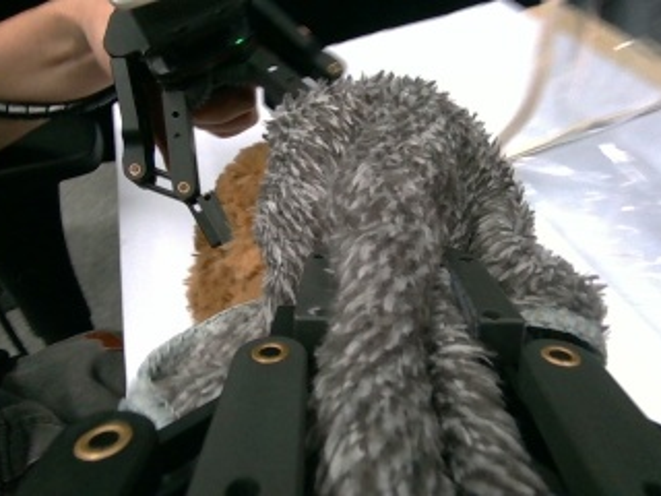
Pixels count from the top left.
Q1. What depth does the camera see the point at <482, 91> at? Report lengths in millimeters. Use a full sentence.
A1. The distance between the lens and the point at <482, 91> is 447 millimetres.

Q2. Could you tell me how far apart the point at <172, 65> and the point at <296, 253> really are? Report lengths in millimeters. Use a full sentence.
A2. The vector from the point at <172, 65> to the point at <296, 253> has a length of 141 millimetres.

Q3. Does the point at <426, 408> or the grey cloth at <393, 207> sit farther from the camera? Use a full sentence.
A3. Between the grey cloth at <393, 207> and the point at <426, 408>, the one that lies farther from the camera is the grey cloth at <393, 207>.

